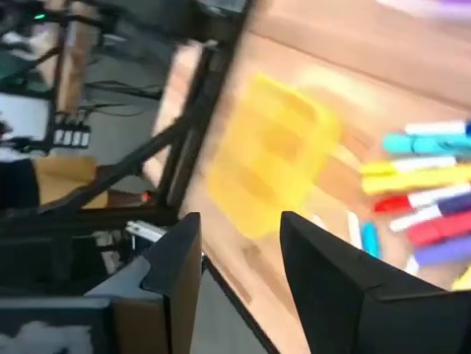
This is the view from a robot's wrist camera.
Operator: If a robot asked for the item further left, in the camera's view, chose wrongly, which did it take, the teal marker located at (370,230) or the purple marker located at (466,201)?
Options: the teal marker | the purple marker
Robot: the purple marker
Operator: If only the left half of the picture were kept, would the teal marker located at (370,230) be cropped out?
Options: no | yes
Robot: yes
